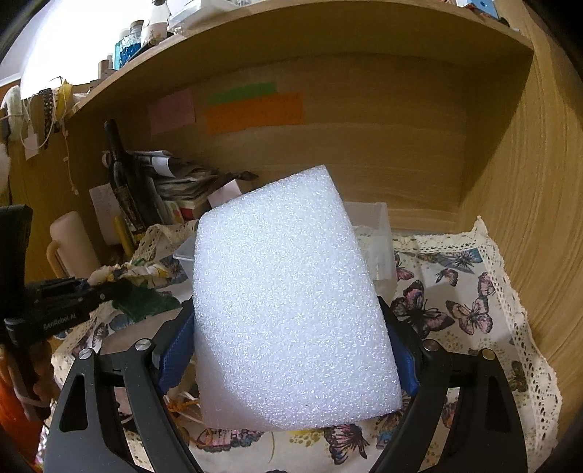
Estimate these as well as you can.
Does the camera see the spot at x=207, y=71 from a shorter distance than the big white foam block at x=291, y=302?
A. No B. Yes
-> A
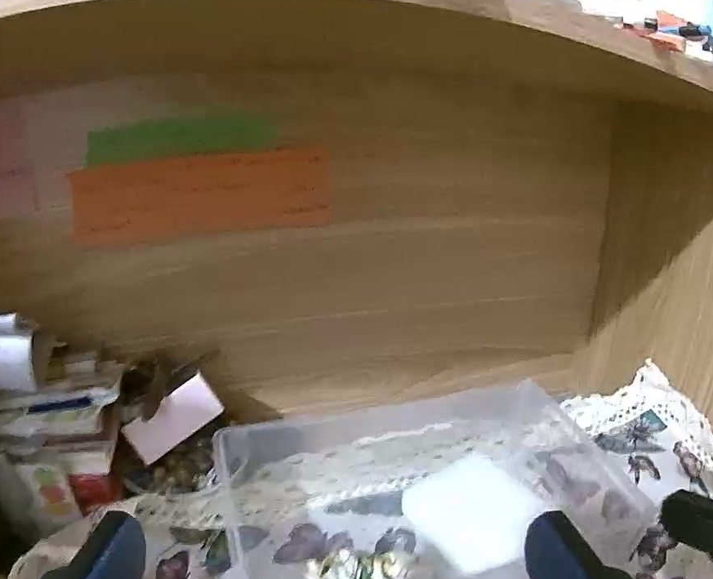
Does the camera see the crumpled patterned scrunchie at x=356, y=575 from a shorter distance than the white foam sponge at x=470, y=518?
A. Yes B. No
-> A
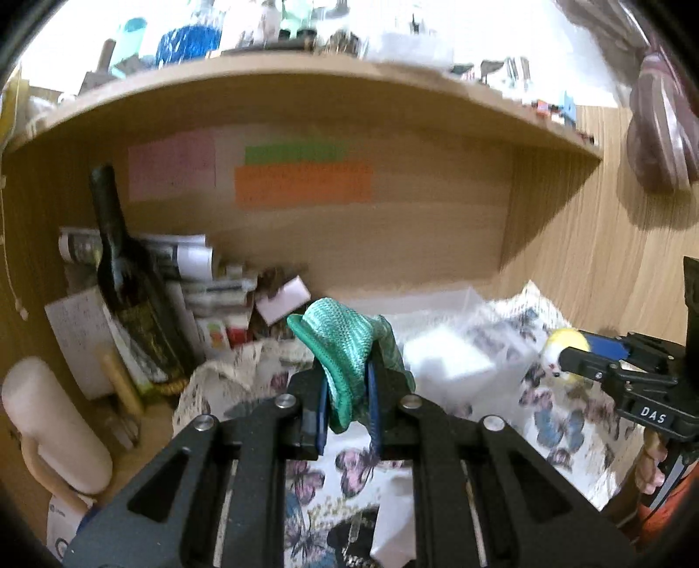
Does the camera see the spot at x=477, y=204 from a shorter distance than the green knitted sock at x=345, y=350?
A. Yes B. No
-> B
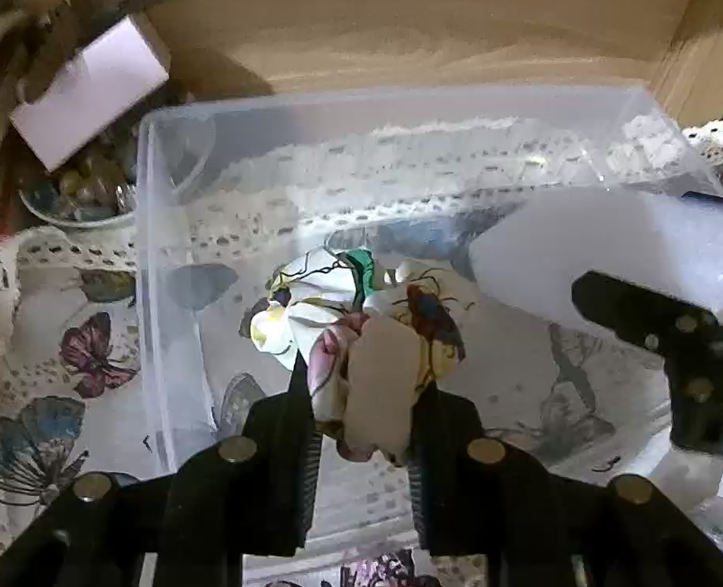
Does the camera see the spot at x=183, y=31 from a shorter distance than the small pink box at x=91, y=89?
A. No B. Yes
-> A
